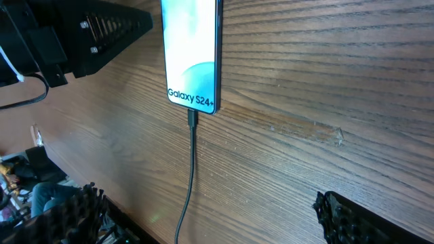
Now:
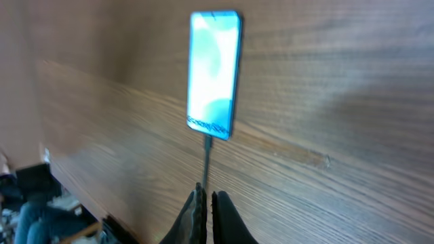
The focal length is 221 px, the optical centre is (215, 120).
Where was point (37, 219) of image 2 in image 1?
[49, 197]
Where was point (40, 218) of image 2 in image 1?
[52, 197]
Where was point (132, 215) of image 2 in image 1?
[126, 197]
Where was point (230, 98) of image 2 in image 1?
[214, 61]
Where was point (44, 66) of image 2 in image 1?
hidden
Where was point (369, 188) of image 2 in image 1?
[395, 169]
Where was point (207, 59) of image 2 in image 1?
[182, 13]
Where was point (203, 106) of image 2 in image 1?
[182, 74]
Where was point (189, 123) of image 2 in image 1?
[169, 96]
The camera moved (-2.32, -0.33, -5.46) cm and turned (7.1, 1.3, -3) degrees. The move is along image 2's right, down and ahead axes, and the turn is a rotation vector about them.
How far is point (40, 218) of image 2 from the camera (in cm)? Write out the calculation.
In image 1: (52, 197)
Lens distortion: small
With the camera's turn undone = (52, 197) rotated by (-7.1, -1.3, 3) degrees = (31, 221)
Parallax in x = 31 - 40 = -9 px, too small to triangulate
Estimated depth ≈ 159.7 cm
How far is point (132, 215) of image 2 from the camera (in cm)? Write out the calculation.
In image 1: (126, 197)
Lens distortion: small
With the camera's turn undone = (126, 197) rotated by (-7.1, -1.3, 3) degrees = (110, 225)
Parallax in x = 110 - 132 = -22 px
Pixels from centre = 110 - 215 = -105 px
Depth = (focal length * move right - pixels from centre * move ahead) / parallax = (221 * (-2.32) - (-105) * (-5.46)) / (-22) = (-512.72 - 573.3) / (-22) = -1086.02 / (-22) = 49.4 cm
